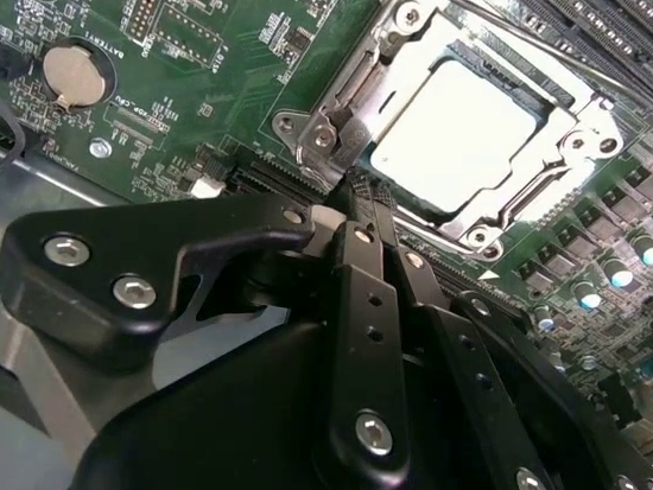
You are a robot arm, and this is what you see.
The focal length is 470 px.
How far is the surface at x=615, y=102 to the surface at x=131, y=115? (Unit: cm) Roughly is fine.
16 centimetres.
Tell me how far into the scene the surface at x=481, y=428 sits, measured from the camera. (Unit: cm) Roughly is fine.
7 centimetres.
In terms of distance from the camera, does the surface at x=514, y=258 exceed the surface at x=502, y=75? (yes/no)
Yes.
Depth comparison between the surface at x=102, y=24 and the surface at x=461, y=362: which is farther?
The surface at x=102, y=24.
